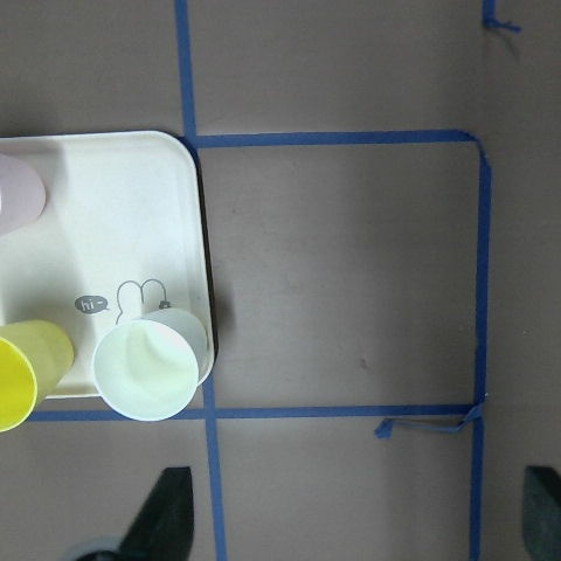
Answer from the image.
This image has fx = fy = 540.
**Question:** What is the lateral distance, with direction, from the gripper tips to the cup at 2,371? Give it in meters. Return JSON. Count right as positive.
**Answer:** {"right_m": -0.279}

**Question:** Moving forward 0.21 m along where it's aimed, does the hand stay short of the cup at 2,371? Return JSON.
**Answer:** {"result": true}

